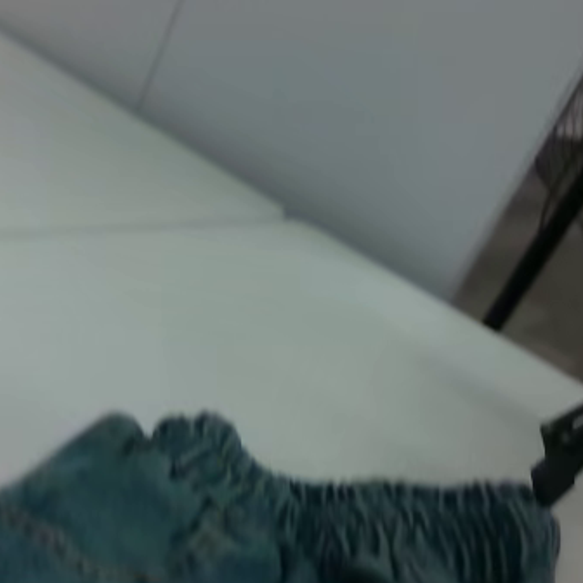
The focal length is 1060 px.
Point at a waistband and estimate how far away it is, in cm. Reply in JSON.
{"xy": [486, 530], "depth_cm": 46.7}
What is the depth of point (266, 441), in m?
0.545
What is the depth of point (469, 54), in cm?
93.0
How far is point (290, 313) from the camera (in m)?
0.725
